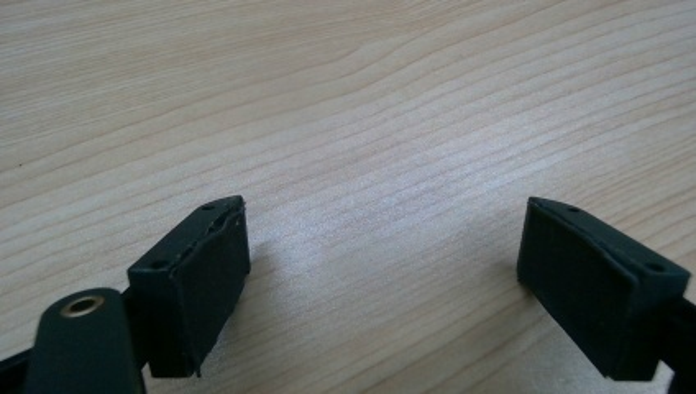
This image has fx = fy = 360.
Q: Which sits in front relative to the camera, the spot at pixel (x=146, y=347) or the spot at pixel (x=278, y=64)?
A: The spot at pixel (x=146, y=347).
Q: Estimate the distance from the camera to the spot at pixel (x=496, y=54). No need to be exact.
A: 0.15 m.
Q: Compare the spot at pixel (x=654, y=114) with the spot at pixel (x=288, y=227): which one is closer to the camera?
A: The spot at pixel (x=288, y=227).
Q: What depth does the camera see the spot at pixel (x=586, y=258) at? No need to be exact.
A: 0.07 m.
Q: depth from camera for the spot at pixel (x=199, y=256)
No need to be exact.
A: 0.07 m.
